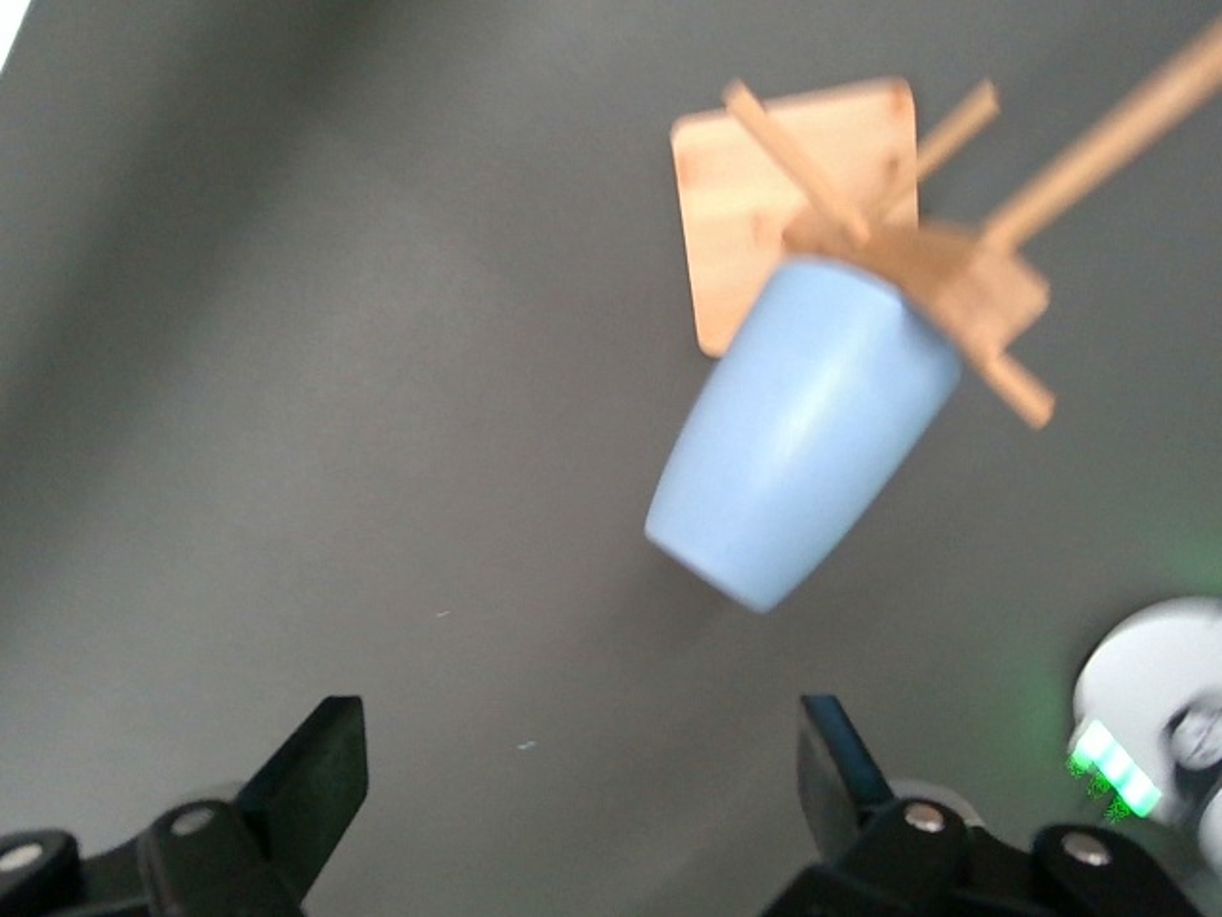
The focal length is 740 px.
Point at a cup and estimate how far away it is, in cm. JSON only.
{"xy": [833, 377], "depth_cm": 23.0}
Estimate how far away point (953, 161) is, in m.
0.490
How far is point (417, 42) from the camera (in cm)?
49.4
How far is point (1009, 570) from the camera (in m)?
0.591
